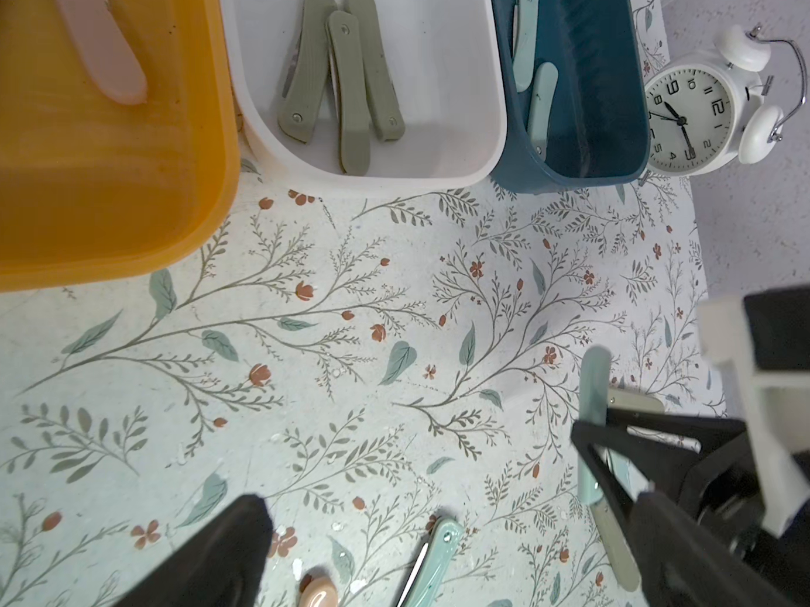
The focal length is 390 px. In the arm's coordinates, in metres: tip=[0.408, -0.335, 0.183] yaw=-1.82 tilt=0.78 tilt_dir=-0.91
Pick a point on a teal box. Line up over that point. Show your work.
Teal box: pixel (626, 66)
Where the gripper would land: (309, 410)
Error right in the image ≈ 0.271 m
Error up in the image ≈ 0.291 m
Image right, in the arm's axes = (cos(yaw), sin(yaw)) = (cos(-1.82), sin(-1.82)) = (-0.247, -0.969)
Image up, in the arm's axes = (-sin(yaw), cos(yaw)) = (0.969, -0.247)
Move = error right × image right + error up × image up = 0.271 × (-0.247, -0.969) + 0.291 × (0.969, -0.247) = (0.215, -0.334) m
Goal = tip + move = (0.408, -0.335) + (0.215, -0.334) = (0.623, -0.669) m
Length of the move = √(0.215² + (-0.334)²) = 0.397 m
Lined up already (within 0.02 m)? 0.397 ≥ 0.02, so no
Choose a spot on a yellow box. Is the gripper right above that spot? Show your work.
Yellow box: pixel (108, 218)
Where the gripper would land: (309, 410)
Error right in the image ≈ -0.104 m
Error up in the image ≈ 0.098 m
Image right, in the arm's axes = (cos(yaw), sin(yaw)) = (cos(-1.82), sin(-1.82)) = (-0.247, -0.969)
Image up, in the arm's axes = (-sin(yaw), cos(yaw)) = (0.969, -0.247)
Move = error right × image right + error up × image up = -0.104 × (-0.247, -0.969) + 0.098 × (0.969, -0.247) = (0.121, 0.077) m
Goal = tip + move = (0.408, -0.335) + (0.121, 0.077) = (0.529, -0.258) m
Length of the move = √(0.121² + 0.077²) = 0.143 m
Lined up (within 0.02 m)? 0.143 ≥ 0.02, so no
